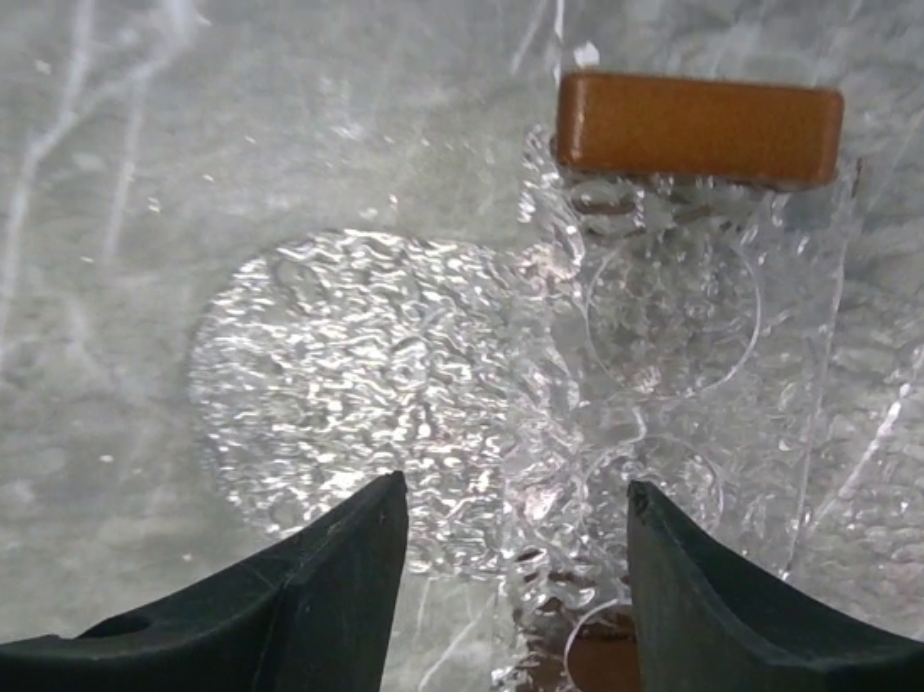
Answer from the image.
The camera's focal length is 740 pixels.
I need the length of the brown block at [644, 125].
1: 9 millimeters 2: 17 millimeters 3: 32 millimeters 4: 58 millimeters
4

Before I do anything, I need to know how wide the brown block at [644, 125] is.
18 millimeters

